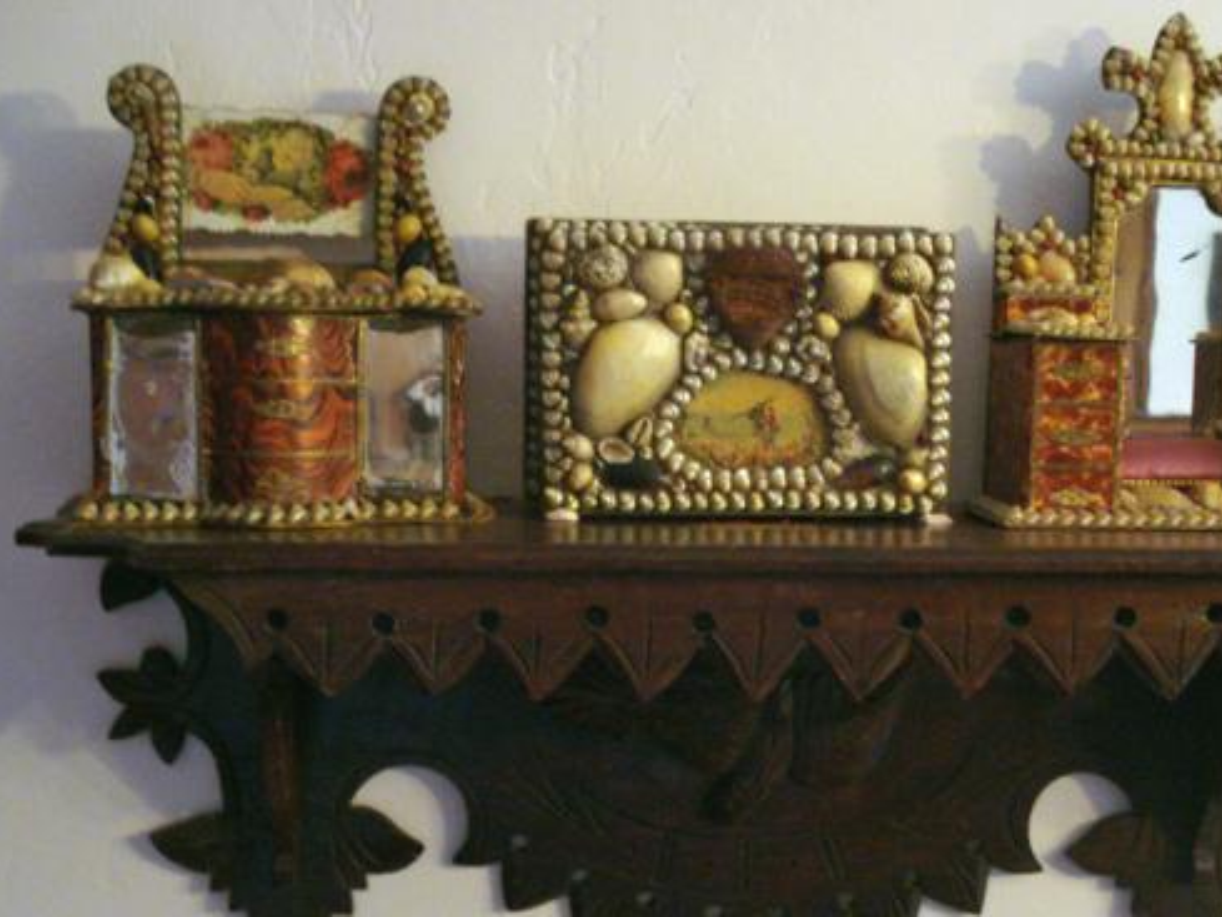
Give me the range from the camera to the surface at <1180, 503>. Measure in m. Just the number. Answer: 0.753
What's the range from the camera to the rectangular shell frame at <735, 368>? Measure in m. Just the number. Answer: 0.741
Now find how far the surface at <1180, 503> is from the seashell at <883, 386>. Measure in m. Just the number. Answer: 0.127
